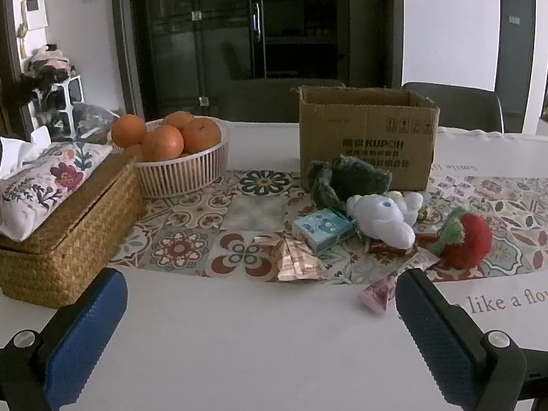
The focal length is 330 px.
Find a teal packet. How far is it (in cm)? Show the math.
Location: (323, 229)
Opposite edges: (312, 212), (333, 245)
Apparent size = √((333 - 312)² + (245 - 212)²) = 39 px
Actual size ≈ 5.5 cm
Depth = focal length · actual size / apparent size = 330 · 5.5 / 39 = 46.5 cm
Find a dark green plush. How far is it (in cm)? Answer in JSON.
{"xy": [347, 178], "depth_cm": 49.5}
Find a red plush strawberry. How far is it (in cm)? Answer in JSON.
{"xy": [470, 240], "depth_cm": 35.1}
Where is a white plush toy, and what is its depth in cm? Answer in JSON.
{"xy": [385, 216], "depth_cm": 38.3}
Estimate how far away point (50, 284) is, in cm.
31.5
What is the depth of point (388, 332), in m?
0.30
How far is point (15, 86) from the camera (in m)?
1.50
